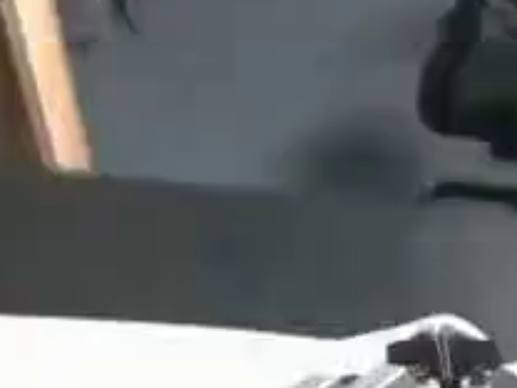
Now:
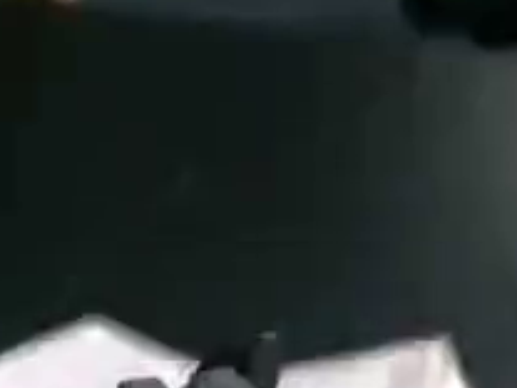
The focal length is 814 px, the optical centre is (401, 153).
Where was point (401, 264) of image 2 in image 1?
out of view
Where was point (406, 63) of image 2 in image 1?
[391, 248]
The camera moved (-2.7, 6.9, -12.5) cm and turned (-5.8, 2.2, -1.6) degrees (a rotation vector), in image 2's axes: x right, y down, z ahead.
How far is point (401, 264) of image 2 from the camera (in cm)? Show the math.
In image 1: out of view, so can't triangulate
Depth by eye: about 39.0 cm
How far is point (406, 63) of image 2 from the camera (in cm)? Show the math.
In image 1: (391, 248)
Lens distortion: small
Without the rotation = (391, 248) rotated by (5.8, -2.2, 1.6) degrees = (358, 164)
Disparity in y = 164 - 63 = 101 px
Pixels from centre = 164 - 153 = 11 px
Depth = (focal length * move down - pixels from centre * move ahead) / disparity = (814 * 6.9 - 11 * (-12.5)) / 101 = (5616.6 - (-137.5)) / 101 = 5754.1 / 101 = 57.0 cm
